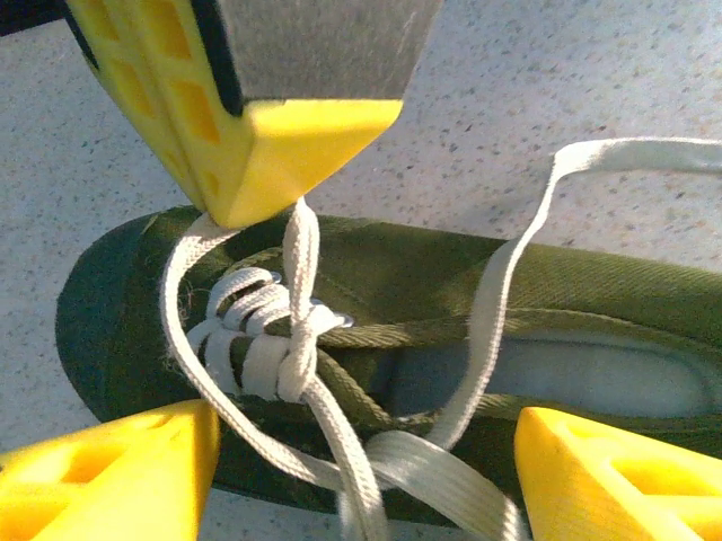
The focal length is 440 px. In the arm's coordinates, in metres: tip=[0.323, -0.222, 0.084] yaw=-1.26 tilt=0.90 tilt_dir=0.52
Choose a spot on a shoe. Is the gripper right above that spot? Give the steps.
Shoe: at (613, 337)
Going straight down, the gripper lands at: (366, 431)
Error right in the image ~ 0.058 m
Error up in the image ~ 0.024 m
Image right, in the arm's axes = (cos(yaw), sin(yaw)) = (cos(-1.26), sin(-1.26)) = (0.306, -0.952)
Image up, in the arm's axes = (-sin(yaw), cos(yaw)) = (0.952, 0.306)
Move = error right * image right + error up * image up = 0.058 * (0.306, -0.952) + 0.024 * (0.952, 0.306) = (0.041, -0.048) m
New position = tip + move = (0.323, -0.222) + (0.041, -0.048) = (0.364, -0.270) m
Distance to move = sqrt(0.041**2 + (-0.048)**2) = 0.063 m
Lined up (within 0.02 m)? 0.063 >= 0.02, so no
